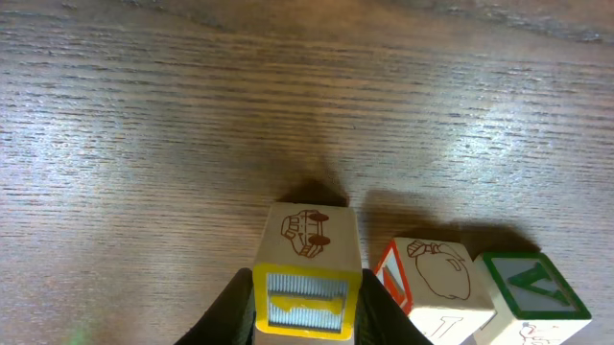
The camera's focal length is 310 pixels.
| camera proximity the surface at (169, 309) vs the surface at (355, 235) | surface at (355, 235) |
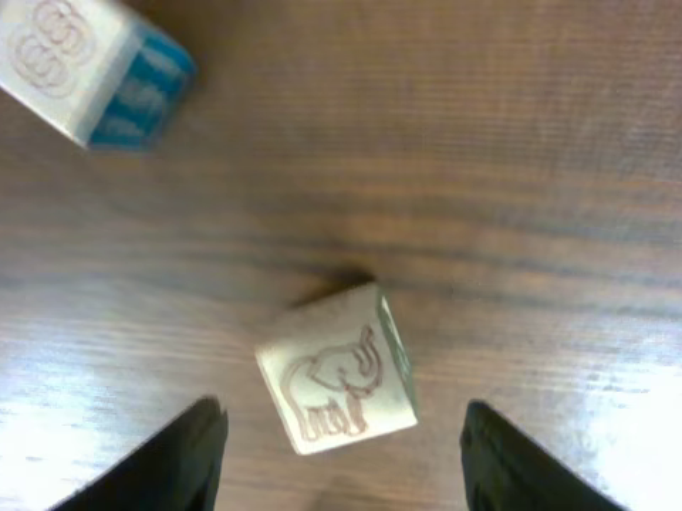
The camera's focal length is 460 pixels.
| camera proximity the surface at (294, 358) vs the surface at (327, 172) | surface at (294, 358) |
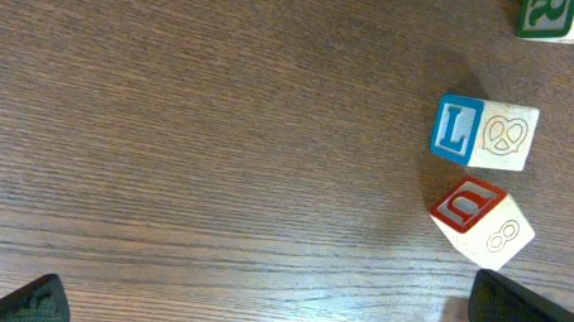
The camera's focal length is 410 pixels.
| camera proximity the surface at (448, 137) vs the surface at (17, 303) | surface at (17, 303) |
